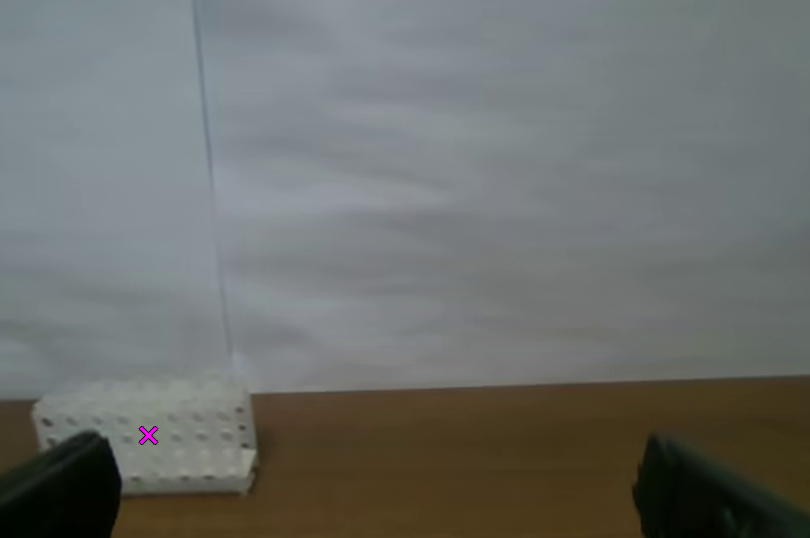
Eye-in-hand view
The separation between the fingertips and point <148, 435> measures 43.4 centimeters.
